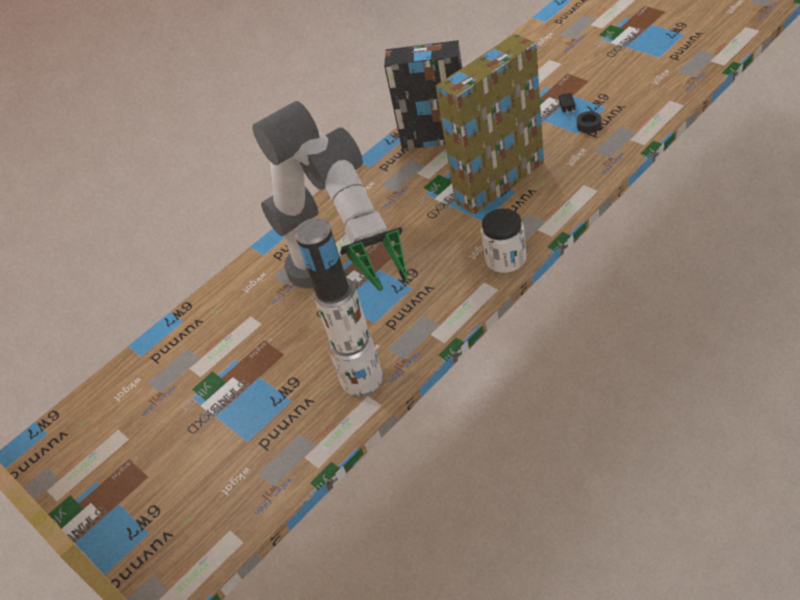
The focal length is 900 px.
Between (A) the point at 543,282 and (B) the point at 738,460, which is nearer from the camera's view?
(B) the point at 738,460

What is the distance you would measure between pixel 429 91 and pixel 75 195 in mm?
1733

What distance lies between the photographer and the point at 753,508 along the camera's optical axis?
6.397ft

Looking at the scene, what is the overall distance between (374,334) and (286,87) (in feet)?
6.38

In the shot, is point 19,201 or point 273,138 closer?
point 273,138

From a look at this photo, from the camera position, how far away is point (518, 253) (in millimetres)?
1642

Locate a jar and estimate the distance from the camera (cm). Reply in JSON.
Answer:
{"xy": [503, 240], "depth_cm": 161.2}

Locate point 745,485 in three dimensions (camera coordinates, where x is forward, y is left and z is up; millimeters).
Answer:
(1988, -764, -410)

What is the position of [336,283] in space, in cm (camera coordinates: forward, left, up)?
(135.1, 9.5, 2.5)

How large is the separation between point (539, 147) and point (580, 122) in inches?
5.53

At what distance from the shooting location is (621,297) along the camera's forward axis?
2.40 meters

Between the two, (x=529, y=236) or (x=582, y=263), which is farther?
(x=582, y=263)

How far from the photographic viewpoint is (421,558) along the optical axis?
2003mm

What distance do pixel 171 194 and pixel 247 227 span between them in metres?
0.36

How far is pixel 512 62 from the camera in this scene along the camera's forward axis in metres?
1.64

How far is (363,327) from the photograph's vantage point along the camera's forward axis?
144.5cm

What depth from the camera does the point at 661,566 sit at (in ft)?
6.23

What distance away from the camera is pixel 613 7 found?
2199mm

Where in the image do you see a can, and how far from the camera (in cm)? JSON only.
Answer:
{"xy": [344, 321], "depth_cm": 140.4}
